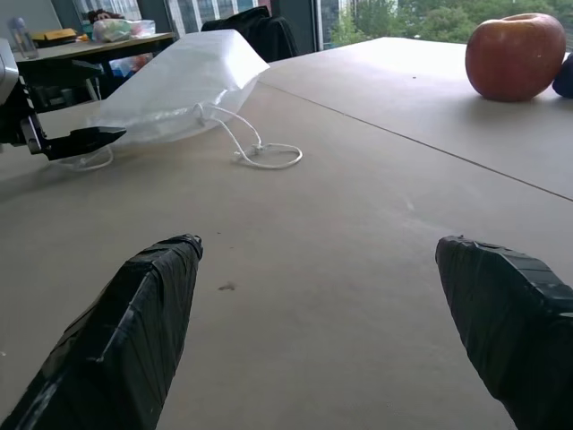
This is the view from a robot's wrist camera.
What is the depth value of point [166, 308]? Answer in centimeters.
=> 7.5 cm
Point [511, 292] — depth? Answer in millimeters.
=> 69 mm
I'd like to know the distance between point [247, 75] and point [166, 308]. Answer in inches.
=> 14.5 in
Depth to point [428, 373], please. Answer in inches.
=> 5.1 in
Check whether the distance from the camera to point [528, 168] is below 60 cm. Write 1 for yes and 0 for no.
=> 1
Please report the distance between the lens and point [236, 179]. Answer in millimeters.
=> 290 mm
